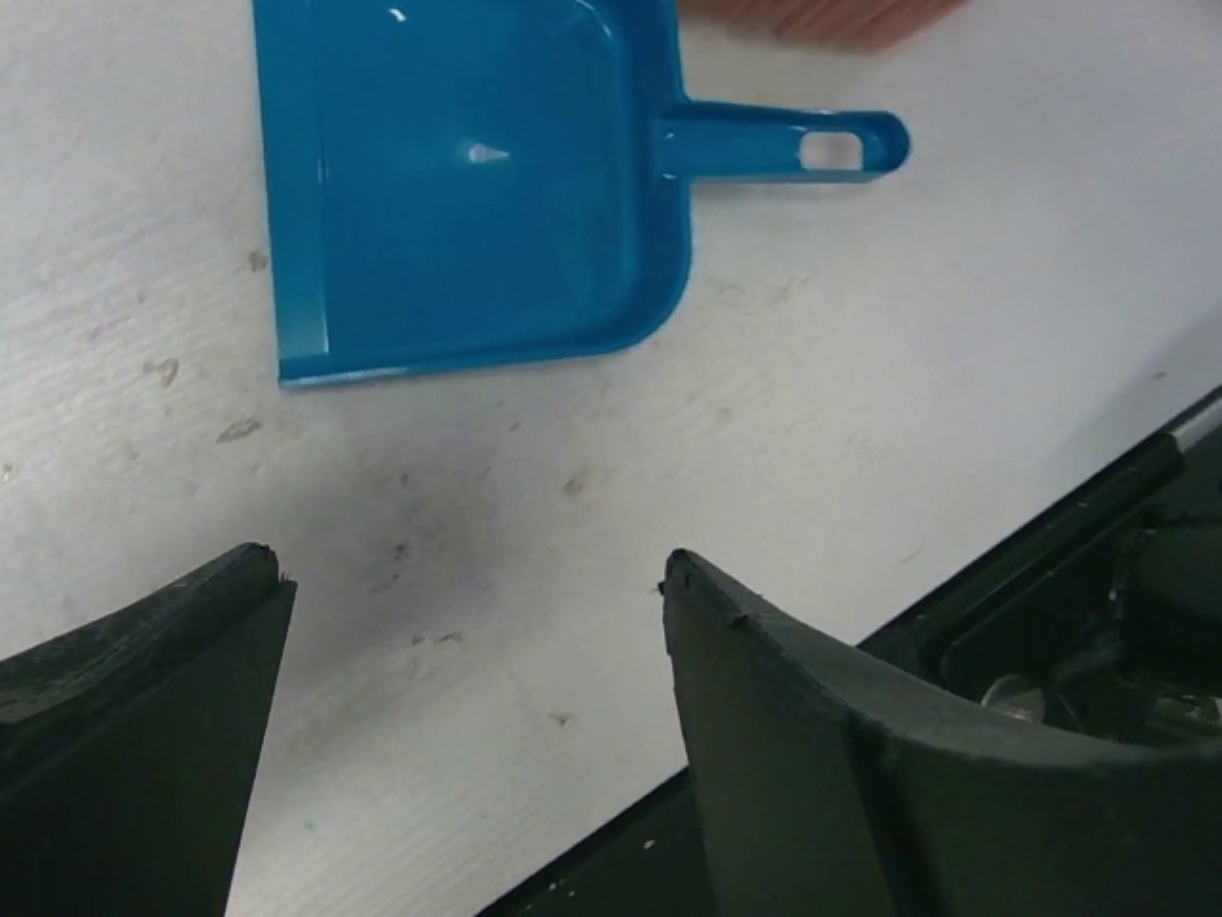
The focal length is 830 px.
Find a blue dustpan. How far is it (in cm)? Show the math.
Location: (493, 138)
Edge pixels: (268, 193), (907, 148)
Apparent size = sqrt((907 - 268)^2 + (193 - 148)^2) = 641 px
Physical size ≈ 18.7 cm
Depth = focal length * physical size / apparent size = 830 * 18.7 / 641 = 24.2 cm
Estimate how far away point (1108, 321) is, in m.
0.308
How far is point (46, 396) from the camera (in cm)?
20.4
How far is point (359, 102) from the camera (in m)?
0.222
